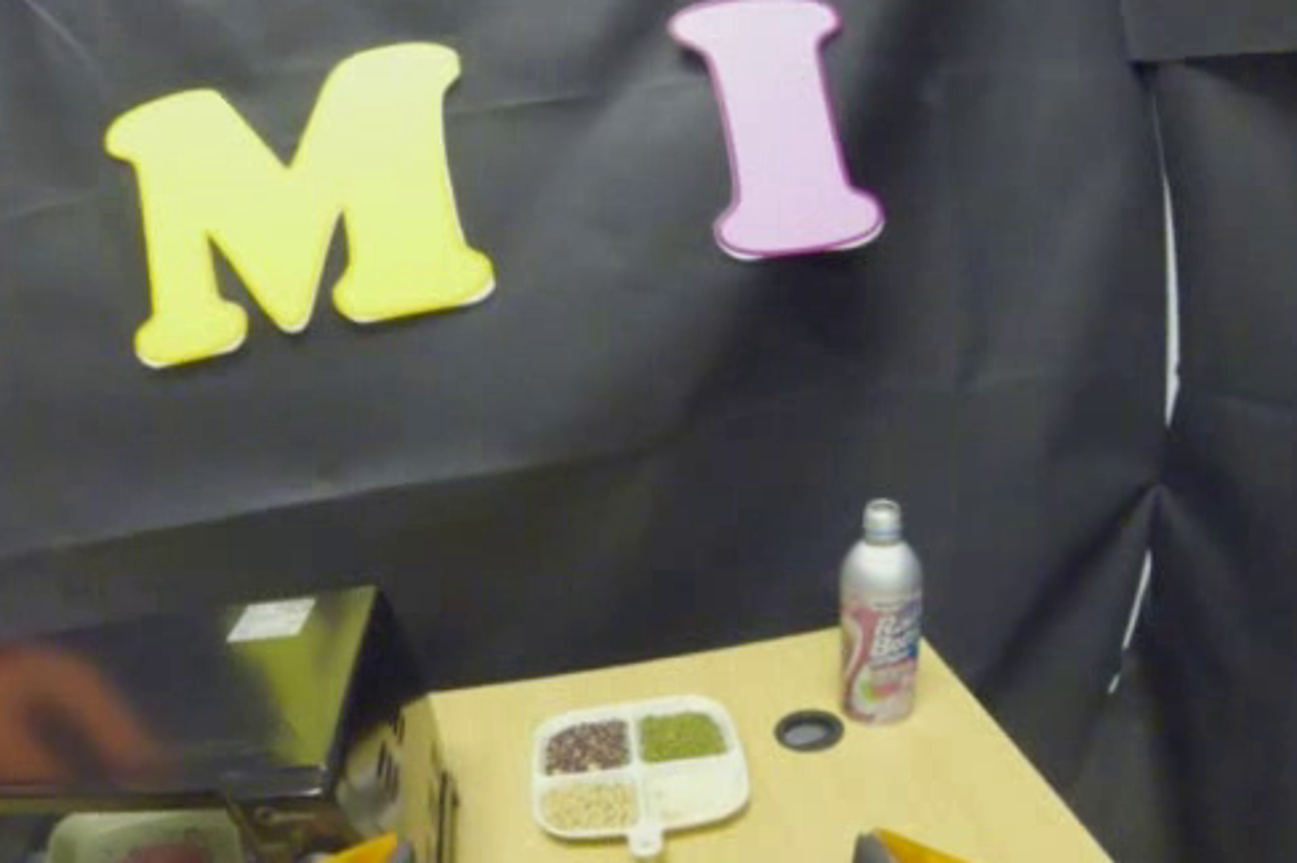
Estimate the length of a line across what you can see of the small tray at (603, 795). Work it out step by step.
Physical size ≈ 15.7 cm
Opposite edges: (530, 797), (747, 767)
Apparent size = sqrt((747 - 530)^2 + (797 - 767)^2) = 219 px
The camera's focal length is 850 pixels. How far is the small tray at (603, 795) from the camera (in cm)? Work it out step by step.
Depth = focal length * physical size / apparent size = 850 * 15.7 / 219 = 60.9 cm
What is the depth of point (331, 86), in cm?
62.5
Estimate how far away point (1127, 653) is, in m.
0.848
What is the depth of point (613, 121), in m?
0.657
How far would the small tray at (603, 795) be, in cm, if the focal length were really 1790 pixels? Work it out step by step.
Depth = focal length * physical size / apparent size = 1790 * 15.7 / 219 = 128.3 cm
